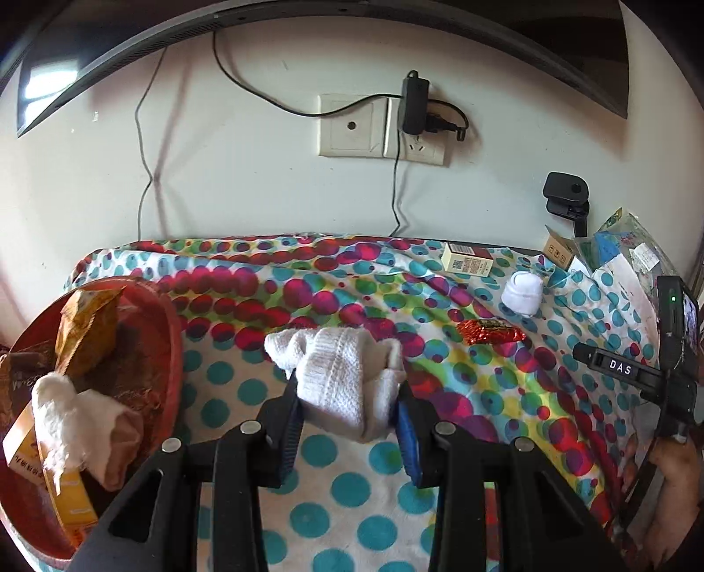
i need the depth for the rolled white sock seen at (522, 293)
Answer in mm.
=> 249 mm from the camera.
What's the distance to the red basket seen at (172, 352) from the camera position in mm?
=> It's about 169 mm away.
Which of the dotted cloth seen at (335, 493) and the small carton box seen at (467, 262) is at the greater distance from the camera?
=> The small carton box sits farther back.
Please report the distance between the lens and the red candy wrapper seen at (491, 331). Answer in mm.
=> It's 233 mm away.
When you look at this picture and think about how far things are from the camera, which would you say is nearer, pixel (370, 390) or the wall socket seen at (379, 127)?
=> Pixel (370, 390) is closest.
